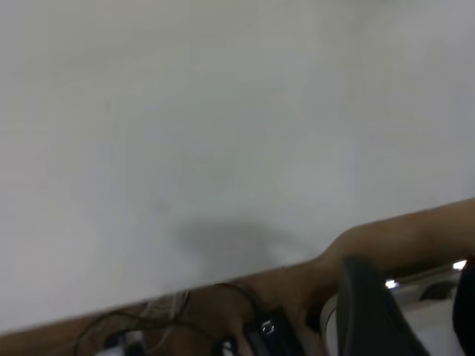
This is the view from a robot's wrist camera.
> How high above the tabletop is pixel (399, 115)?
About 0 millimetres.
